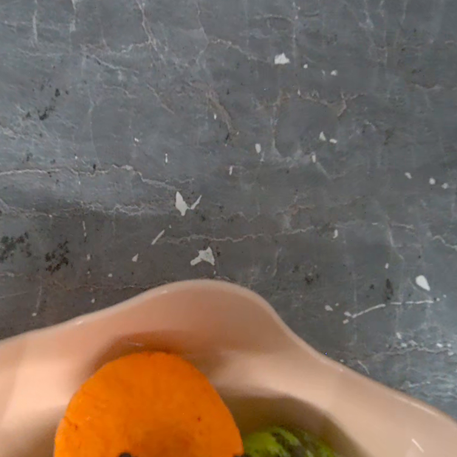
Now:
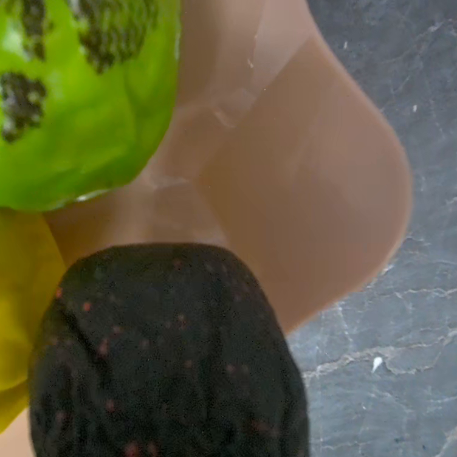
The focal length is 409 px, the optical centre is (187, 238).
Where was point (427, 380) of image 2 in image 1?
out of view
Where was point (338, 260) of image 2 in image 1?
out of view
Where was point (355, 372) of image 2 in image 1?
out of view
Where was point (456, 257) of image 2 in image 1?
out of view
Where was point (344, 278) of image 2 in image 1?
out of view
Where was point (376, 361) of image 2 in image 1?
out of view
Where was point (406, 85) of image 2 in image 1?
out of view
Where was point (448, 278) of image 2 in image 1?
out of view
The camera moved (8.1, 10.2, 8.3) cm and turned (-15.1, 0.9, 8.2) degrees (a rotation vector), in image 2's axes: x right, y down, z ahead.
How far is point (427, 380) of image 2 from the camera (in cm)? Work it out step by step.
Same point in image 1: out of view, so can't triangulate
Depth ~ 20.5 cm
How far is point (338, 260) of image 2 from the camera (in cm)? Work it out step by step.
Same point in image 1: out of view, so can't triangulate
Depth ~ 10.5 cm
